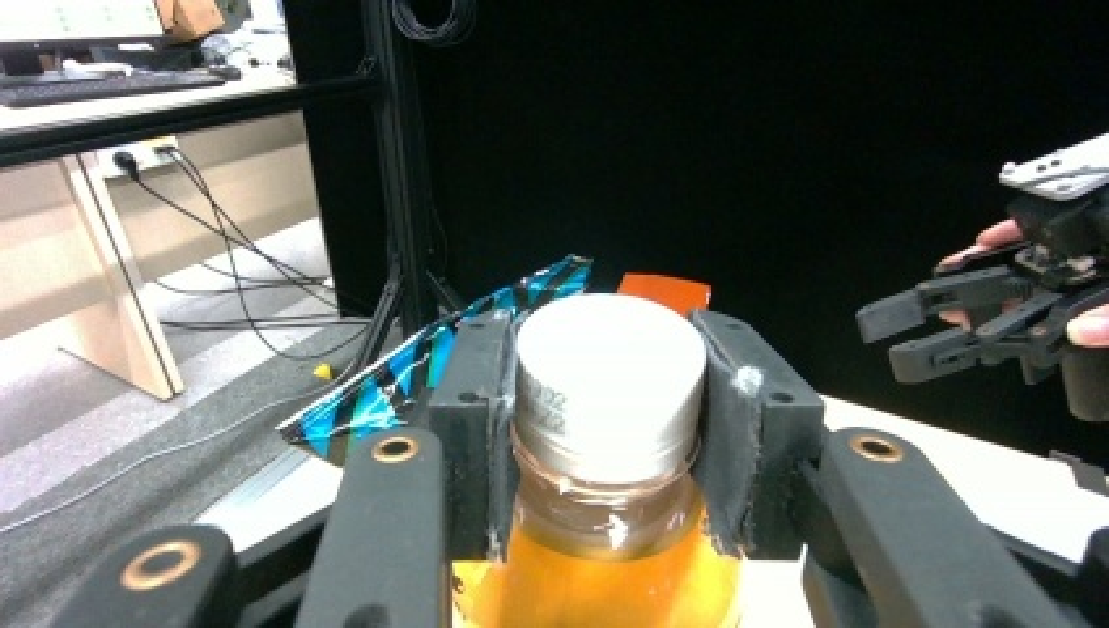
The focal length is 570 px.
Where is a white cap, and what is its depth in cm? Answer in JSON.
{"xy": [610, 375], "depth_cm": 8.4}
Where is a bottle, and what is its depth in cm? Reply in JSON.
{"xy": [613, 563], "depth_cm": 8.7}
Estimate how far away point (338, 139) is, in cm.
128.1
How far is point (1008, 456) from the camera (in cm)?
48.0
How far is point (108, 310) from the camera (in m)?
1.408
